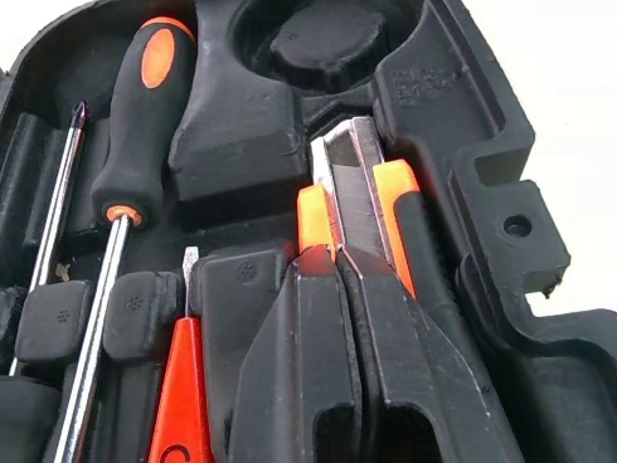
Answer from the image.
How long would a straight line from the slim orange driver at (178, 439) to the black-and-orange screwdriver at (136, 111) be?
[A] 56 millimeters
[B] 93 millimeters
B
Depth of the black-and-orange screwdriver at (136, 111) from the viewer?
[A] 141 millimeters
[B] 275 millimeters
[C] 73 millimeters
[D] 37 millimeters
A
How far is pixel (100, 126) located from pixel (519, 126)?
[A] 125 millimeters
[B] 72 millimeters
[C] 23 millimeters
[D] 41 millimeters
A
Compute the norm of the vector from pixel (188, 306) to pixel (188, 218).
[A] 31 millimeters
[B] 18 millimeters
A
Depth of the slim orange driver at (178, 439) from the viewer?
[A] 179 millimeters
[B] 250 millimeters
[C] 127 millimeters
[D] 91 millimeters
D
Pixel (271, 131) to pixel (84, 395), how far?
[A] 75 millimeters
[B] 21 millimeters
[C] 39 millimeters
[D] 11 millimeters
A
camera to pixel (271, 131) longer than camera to pixel (84, 395)?
[A] No
[B] Yes
B
How far is pixel (100, 126) from me, looking through this camera?
[A] 160 millimeters
[B] 249 millimeters
A
